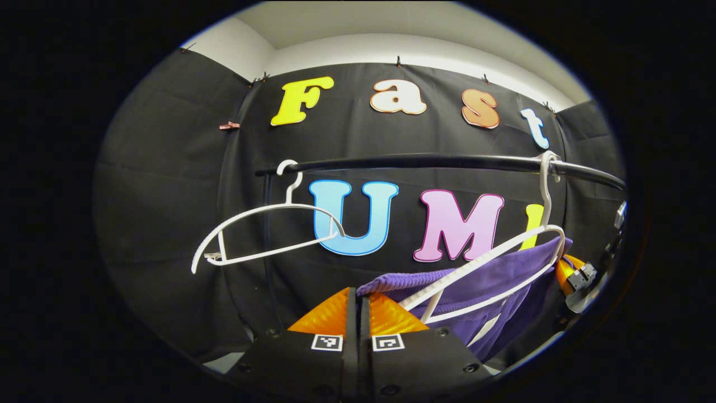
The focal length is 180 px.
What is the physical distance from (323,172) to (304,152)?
0.13 m

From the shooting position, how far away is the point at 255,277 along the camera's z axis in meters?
0.73

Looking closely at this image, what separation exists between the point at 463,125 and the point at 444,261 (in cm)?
63.3

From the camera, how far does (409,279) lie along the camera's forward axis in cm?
12.0

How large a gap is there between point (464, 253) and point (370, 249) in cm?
37.6

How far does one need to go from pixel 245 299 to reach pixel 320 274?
1.766ft

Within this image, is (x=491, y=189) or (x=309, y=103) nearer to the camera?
(x=491, y=189)

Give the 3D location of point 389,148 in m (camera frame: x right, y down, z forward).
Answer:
(0.121, -0.245, 0.638)

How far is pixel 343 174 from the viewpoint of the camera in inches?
26.05

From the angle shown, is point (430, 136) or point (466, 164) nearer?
point (466, 164)

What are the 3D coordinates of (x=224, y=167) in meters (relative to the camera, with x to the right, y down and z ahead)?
(-0.667, -0.213, 0.697)

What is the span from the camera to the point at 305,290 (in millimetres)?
690

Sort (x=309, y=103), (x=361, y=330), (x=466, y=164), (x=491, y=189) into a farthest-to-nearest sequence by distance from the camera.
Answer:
(x=309, y=103) → (x=491, y=189) → (x=466, y=164) → (x=361, y=330)

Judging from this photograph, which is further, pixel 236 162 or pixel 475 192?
pixel 236 162

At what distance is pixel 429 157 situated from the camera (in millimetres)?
178

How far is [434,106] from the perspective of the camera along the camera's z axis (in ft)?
1.99

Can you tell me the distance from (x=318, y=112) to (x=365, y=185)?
429 mm

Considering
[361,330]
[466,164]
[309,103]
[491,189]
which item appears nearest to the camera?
[361,330]

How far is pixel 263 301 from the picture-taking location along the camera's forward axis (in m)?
0.72

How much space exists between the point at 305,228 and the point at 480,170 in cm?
74.8

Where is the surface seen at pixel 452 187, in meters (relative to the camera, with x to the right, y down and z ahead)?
(0.355, -0.073, 0.597)

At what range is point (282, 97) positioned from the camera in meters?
0.70

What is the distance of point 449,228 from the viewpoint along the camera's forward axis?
59.3 centimetres
